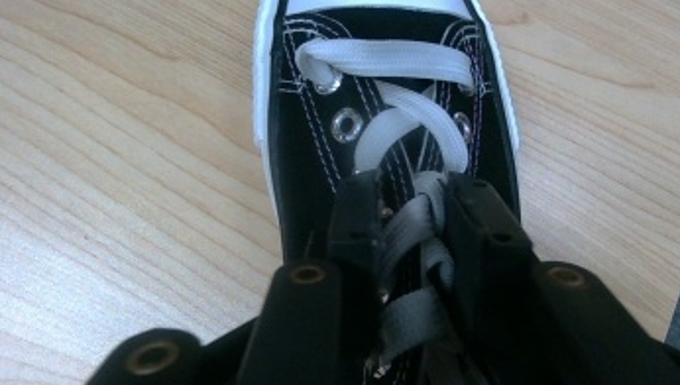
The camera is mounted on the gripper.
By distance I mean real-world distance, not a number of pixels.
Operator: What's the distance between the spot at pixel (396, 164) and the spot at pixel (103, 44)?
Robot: Around 0.137m.
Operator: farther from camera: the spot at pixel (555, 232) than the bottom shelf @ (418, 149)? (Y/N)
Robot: This photo doesn't show any bottom shelf.
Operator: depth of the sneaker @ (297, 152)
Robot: Roughly 0.124m from the viewpoint.
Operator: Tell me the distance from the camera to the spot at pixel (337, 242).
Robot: It's roughly 0.077m from the lens.
